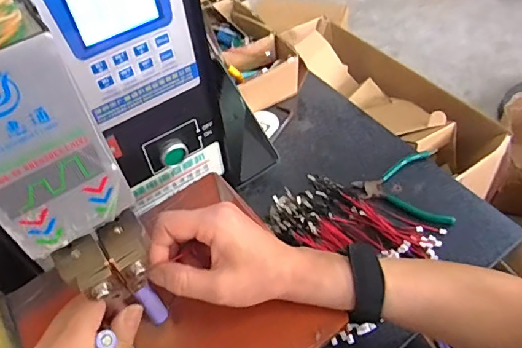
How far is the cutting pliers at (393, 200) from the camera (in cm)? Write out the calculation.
Opposite edges: (352, 183), (428, 157)
True size parallel to the image plane: about 10.0 cm
Size in pixels = sqrt((428 - 352)^2 + (183 - 157)^2) = 80 px
Focal length: about 440 px
Distance from the camera = focal length * true size / size in pixels = 440 * 10.0 / 80 = 55.0 cm
